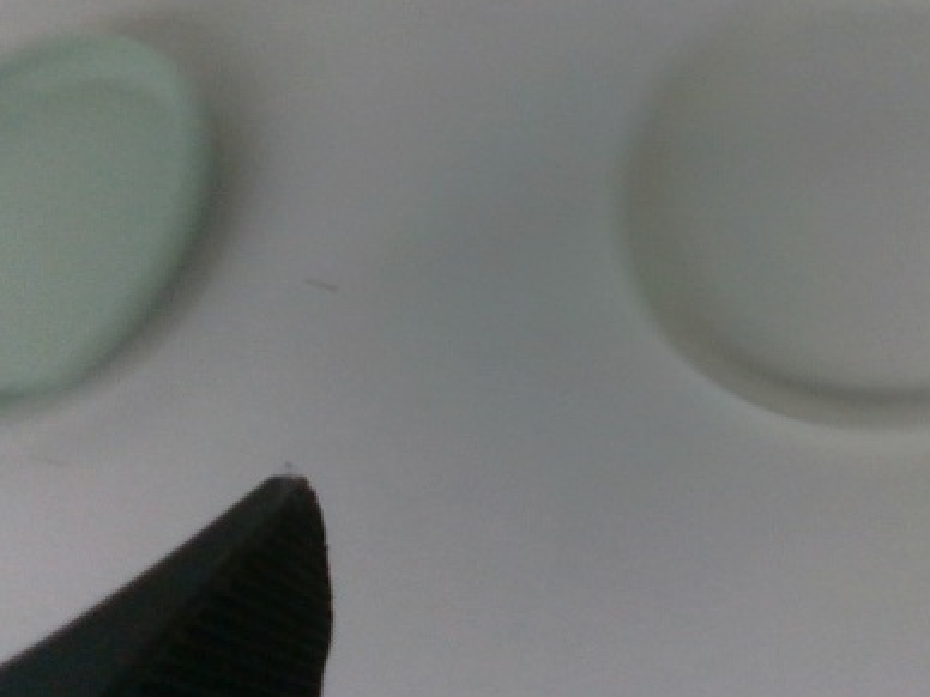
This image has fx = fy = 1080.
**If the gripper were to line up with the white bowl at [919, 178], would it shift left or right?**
Right

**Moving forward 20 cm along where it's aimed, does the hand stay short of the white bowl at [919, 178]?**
Yes

